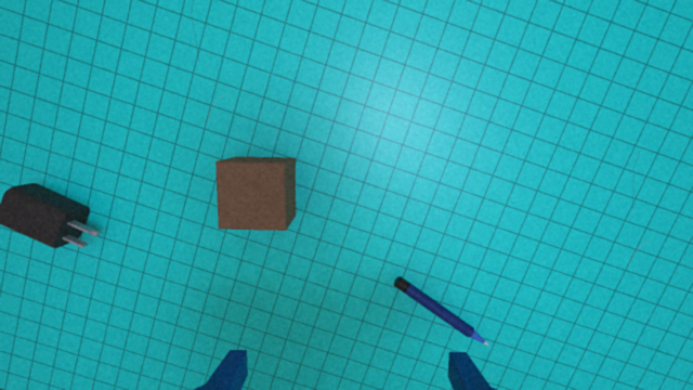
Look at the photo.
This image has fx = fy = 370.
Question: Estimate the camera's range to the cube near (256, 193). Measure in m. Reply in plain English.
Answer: The camera is 0.245 meters from the cube near (256, 193).

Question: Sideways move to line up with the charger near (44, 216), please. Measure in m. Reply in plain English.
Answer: Looks like 0.218 meters left.

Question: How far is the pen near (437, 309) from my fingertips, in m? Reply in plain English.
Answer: The gap is 0.165 meters.

